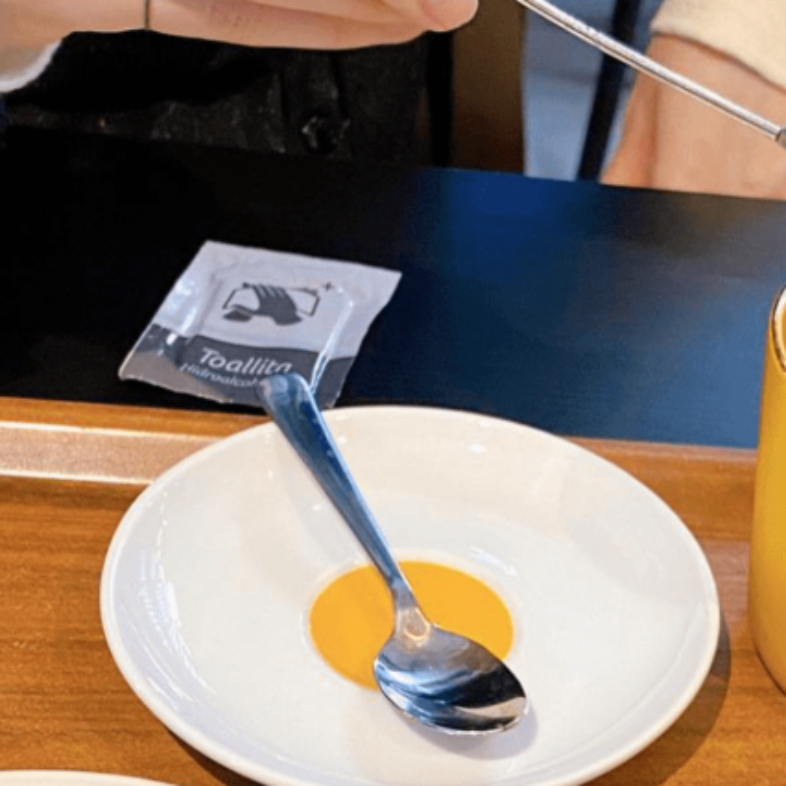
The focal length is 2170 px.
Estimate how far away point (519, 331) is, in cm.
58.6
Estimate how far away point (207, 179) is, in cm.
63.7
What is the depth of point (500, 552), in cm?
49.0
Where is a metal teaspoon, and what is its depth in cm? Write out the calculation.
Pixel: (414, 644)
Endpoints: (270, 375), (482, 731)
Apparent span = sqrt((482 - 270)^2 + (731 - 375)^2) = 414 px
True span: about 8.6 cm
Distance from the camera = focal length * true span / apparent span = 2170 * 8.6 / 414 = 45.1 cm
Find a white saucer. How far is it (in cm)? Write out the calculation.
Pixel: (449, 510)
Endpoints: (104, 600), (716, 617)
Apparent span = sqrt((716 - 104)^2 + (617 - 600)^2) = 612 px
True span: about 13.2 cm
Distance from the camera = focal length * true span / apparent span = 2170 * 13.2 / 612 = 46.8 cm
